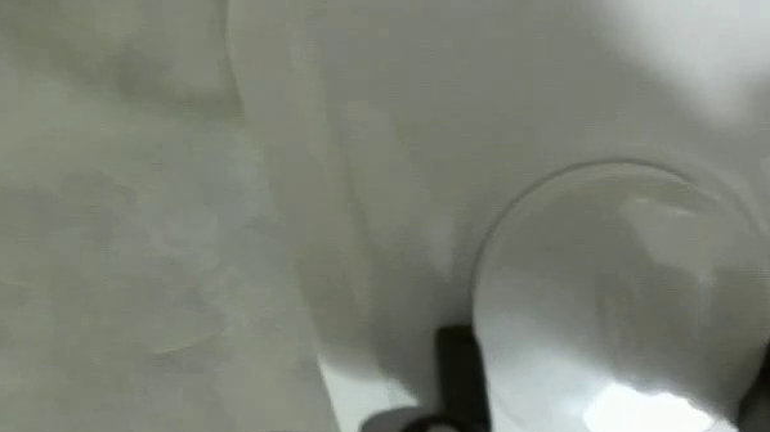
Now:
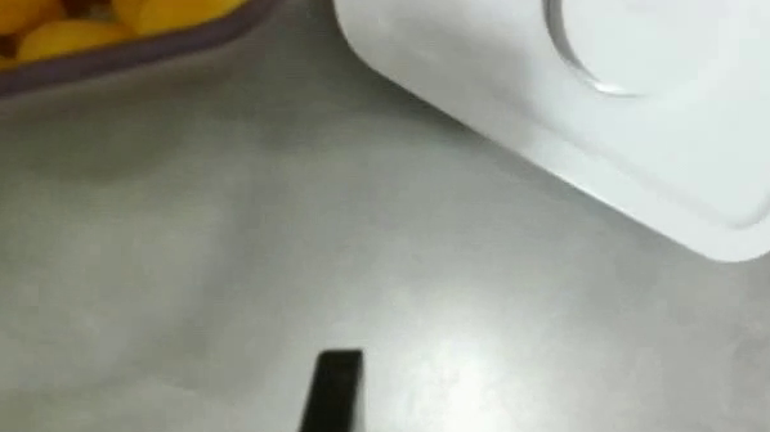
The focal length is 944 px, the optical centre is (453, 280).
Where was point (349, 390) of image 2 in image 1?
on the gripper
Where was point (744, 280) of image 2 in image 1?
out of view
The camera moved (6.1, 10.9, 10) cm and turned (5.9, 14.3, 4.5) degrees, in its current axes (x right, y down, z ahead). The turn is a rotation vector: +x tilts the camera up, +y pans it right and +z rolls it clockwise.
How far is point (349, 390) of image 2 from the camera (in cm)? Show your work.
Same point in image 1: it moves with the camera, so can't triangulate
Depth ~ 13.7 cm
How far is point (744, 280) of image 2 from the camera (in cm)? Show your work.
Same point in image 1: out of view, so can't triangulate
Depth ~ 32.8 cm
